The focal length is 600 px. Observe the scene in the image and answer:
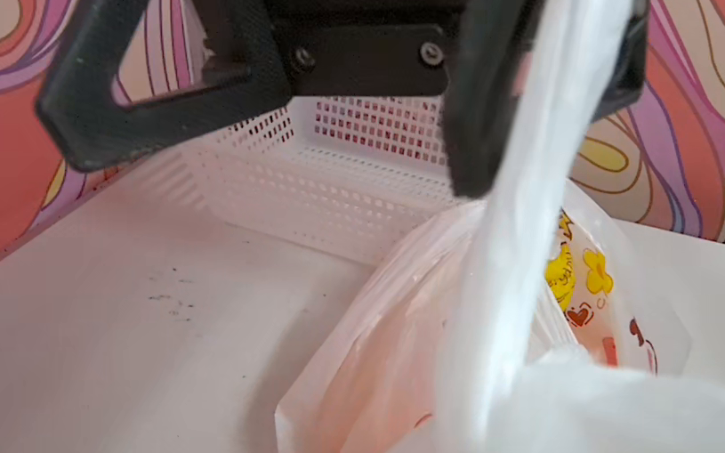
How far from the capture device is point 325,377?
1.241 ft

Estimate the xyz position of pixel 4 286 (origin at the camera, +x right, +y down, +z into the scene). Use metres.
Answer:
(-0.301, 0.050, 0.562)

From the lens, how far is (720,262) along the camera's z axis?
1.953 feet

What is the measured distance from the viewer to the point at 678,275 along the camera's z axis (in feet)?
1.892

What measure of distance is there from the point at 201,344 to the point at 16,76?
31.8 cm

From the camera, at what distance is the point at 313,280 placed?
56.5 centimetres

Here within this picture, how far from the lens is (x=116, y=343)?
504 mm

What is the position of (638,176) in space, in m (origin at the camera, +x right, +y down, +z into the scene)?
(0.339, -0.057, 0.690)

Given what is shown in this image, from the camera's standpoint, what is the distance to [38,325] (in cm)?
52.3

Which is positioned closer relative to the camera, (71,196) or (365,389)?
(365,389)

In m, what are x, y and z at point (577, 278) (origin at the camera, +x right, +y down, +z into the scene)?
(0.137, 0.031, 0.360)

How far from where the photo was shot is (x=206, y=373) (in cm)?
47.6

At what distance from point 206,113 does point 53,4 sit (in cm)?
59.2

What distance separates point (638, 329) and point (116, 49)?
0.336m

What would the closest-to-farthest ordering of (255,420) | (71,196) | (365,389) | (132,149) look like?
(132,149), (365,389), (255,420), (71,196)

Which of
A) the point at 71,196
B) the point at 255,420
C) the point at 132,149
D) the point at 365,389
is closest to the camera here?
the point at 132,149

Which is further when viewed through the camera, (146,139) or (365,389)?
(365,389)

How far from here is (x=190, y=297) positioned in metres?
0.548

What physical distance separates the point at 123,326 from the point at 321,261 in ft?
0.577

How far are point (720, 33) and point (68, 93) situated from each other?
2.152 feet

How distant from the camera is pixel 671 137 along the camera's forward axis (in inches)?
25.70

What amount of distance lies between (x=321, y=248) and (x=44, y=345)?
236 mm
